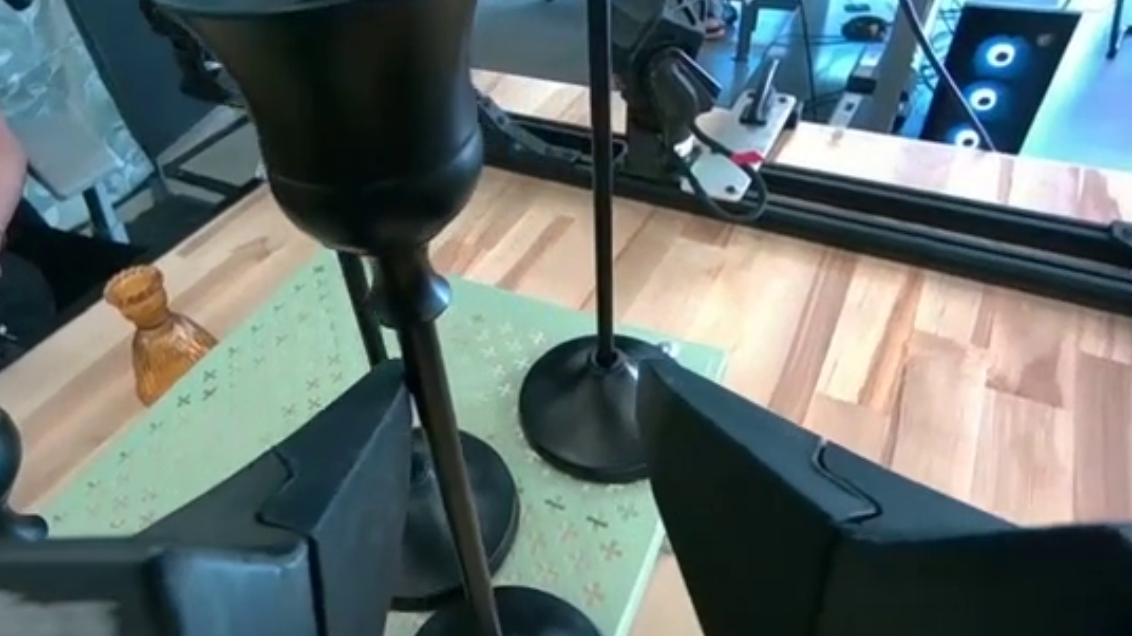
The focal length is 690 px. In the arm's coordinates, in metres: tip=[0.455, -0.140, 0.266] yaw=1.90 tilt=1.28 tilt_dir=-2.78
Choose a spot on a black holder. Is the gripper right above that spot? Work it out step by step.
Black holder: at (577, 391)
Spot straight below the gripper: (539, 395)
Offset right in the image: about 0.015 m
Offset up in the image: about 0.100 m
Image right, in the arm's axes = (cos(yaw), sin(yaw)) = (cos(1.90), sin(1.90)) = (-0.323, 0.946)
Image up, in the arm's axes = (-sin(yaw), cos(yaw)) = (-0.946, -0.323)
Move = offset right * image right + offset up * image up = 0.015 * (-0.323, 0.946) + 0.100 * (-0.946, -0.323) = (-0.099, -0.018) m
Target = tip + move = (0.455, -0.140) + (-0.099, -0.018) = (0.356, -0.158) m
Length of the move = sqrt((-0.099)^2 + (-0.018)^2) = 0.101 m
Lined up (within 0.02 m)? 0.101 >= 0.02, so no
